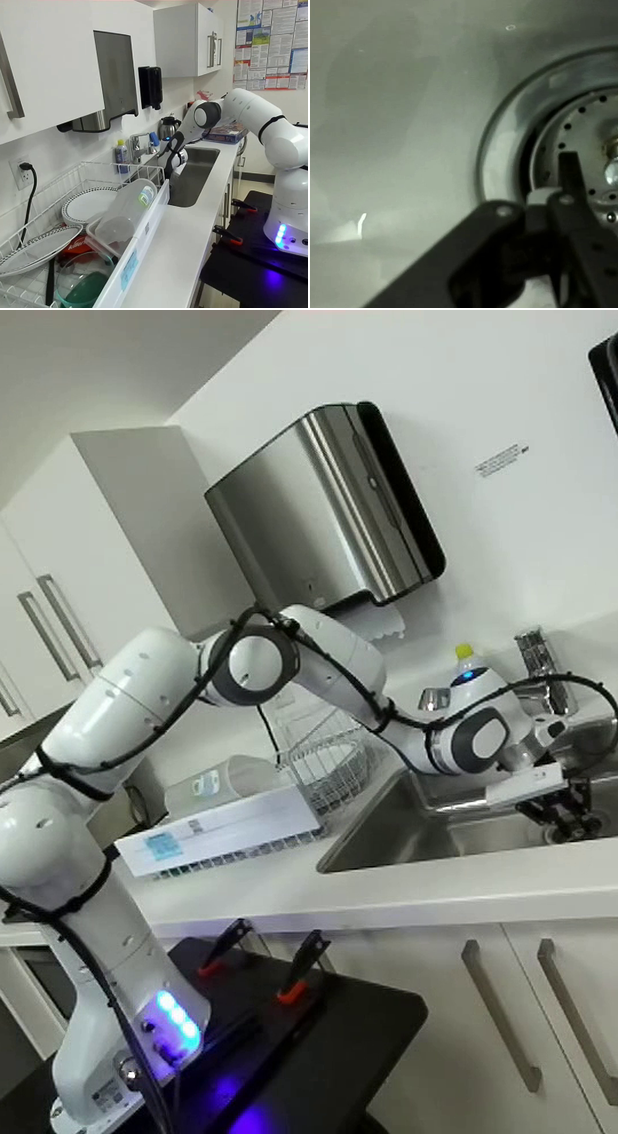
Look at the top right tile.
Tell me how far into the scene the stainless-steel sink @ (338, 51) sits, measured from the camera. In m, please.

0.155 m

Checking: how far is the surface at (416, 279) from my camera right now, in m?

0.097 m

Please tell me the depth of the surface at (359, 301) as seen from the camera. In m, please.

0.215 m

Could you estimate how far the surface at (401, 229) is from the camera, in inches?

7.5 in

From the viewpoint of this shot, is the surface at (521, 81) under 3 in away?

no

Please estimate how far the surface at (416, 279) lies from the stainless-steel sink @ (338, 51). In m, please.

0.092 m

